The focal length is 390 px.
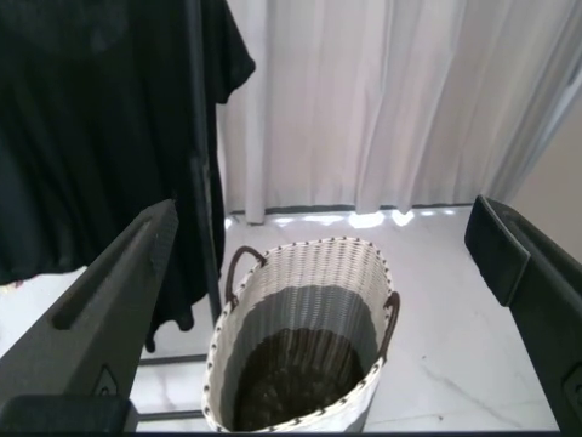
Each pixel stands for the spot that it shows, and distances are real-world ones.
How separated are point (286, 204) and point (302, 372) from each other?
0.80 metres

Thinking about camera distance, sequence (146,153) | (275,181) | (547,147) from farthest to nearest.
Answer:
(275,181)
(547,147)
(146,153)

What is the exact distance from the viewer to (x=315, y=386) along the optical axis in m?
1.06

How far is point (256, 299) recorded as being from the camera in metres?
0.92

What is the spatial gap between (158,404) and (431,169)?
54.47 inches

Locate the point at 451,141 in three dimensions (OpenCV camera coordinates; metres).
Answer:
(0.679, -0.325, 1.647)

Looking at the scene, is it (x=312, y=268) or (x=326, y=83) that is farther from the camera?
(x=326, y=83)

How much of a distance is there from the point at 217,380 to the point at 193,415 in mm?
420

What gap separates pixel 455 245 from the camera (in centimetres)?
166.3

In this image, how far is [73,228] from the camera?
1.782 ft

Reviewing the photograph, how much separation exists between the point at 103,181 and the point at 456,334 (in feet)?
3.90

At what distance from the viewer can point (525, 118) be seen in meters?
1.56

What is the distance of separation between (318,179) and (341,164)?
114 mm

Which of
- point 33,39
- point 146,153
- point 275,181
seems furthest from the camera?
point 275,181

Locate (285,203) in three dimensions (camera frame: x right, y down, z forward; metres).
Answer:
(-0.023, -0.066, 1.711)

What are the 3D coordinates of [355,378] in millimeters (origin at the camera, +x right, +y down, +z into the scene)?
(169, 416, 1016)

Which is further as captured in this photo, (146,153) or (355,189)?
(355,189)

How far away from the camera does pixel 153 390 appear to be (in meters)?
1.08

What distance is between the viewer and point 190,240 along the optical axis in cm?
73.5

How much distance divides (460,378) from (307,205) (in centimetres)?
89.6

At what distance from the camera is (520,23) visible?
136.8 cm

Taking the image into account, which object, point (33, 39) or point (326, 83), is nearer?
point (33, 39)

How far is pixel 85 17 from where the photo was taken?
0.47 m
